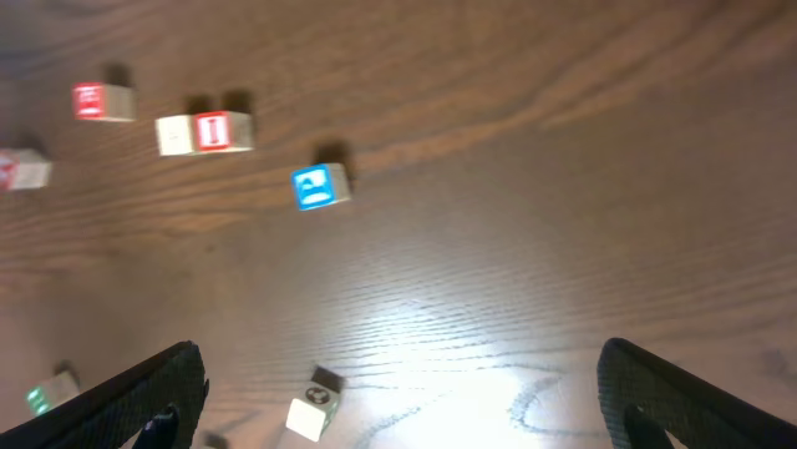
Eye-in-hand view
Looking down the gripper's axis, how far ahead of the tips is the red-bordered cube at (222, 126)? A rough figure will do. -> 245 millimeters
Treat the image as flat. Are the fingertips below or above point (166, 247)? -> below
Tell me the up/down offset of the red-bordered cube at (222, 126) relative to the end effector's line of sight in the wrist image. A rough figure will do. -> up 8 millimeters
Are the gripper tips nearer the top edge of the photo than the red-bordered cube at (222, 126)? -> no
